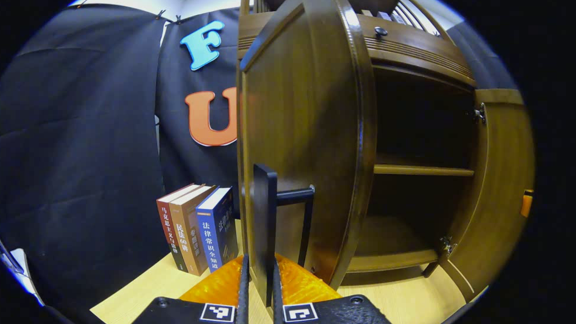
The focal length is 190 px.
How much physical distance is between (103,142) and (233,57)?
2.144ft

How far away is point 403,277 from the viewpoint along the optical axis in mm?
373

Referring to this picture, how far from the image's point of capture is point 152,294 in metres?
0.253

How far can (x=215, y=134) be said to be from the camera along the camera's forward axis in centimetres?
70.1

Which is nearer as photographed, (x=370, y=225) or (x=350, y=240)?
(x=350, y=240)

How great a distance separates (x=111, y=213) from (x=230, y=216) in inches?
20.53

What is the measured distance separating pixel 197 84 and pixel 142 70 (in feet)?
0.945

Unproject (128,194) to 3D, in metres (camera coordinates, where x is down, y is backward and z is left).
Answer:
(0.138, -0.545, 0.636)

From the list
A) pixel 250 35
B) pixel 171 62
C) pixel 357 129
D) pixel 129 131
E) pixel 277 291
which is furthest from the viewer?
pixel 171 62

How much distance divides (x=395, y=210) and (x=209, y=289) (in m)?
0.754

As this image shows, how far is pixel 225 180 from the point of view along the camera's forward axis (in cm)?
75.4

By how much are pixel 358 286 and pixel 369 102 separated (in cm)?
51.9

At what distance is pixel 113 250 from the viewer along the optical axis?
0.425 m

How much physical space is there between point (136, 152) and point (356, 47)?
2.687 feet

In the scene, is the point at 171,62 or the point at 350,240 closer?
the point at 350,240

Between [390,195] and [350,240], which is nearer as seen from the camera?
[350,240]

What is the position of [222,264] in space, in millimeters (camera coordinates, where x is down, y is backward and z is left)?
(294, -385, 158)

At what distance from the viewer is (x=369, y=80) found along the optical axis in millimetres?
92

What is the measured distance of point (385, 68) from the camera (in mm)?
256

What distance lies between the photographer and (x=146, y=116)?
24.03 inches

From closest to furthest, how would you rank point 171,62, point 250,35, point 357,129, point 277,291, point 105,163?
1. point 277,291
2. point 357,129
3. point 250,35
4. point 105,163
5. point 171,62

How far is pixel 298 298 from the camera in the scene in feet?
0.231

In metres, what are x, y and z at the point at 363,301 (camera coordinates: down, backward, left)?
(0.070, -0.058, -0.038)
